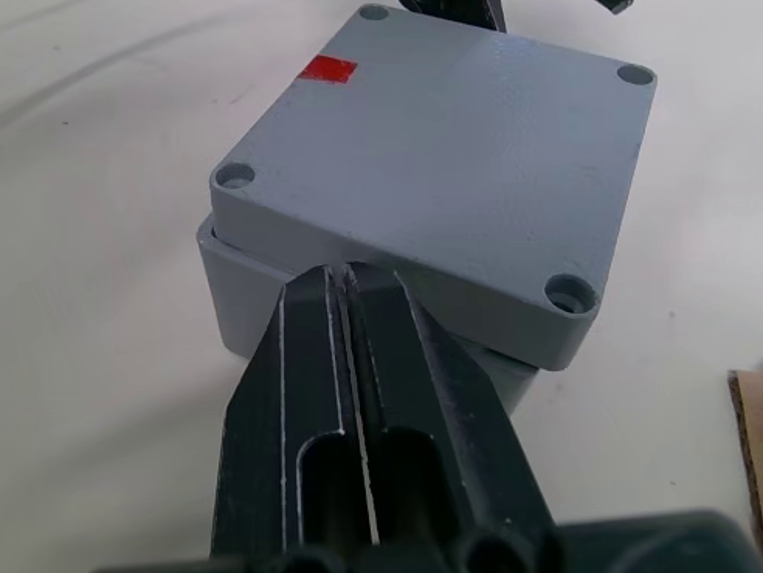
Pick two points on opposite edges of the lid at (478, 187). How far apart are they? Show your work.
Real size: about 6.8 cm
Endpoints: (251, 130), (619, 223)
Size in pixels = sqrt((619 - 251)^2 + (223 - 130)^2) = 380 px
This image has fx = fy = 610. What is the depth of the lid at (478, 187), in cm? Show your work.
Distance from the camera = focal length * real size / size in pixels = 610 * 6.8 / 380 = 10.9 cm
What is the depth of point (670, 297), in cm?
15.8
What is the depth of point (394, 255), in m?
0.097
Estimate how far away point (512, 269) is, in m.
0.094
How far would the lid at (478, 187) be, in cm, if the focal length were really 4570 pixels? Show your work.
Distance from the camera = focal length * real size / size in pixels = 4570 * 6.8 / 380 = 81.8 cm
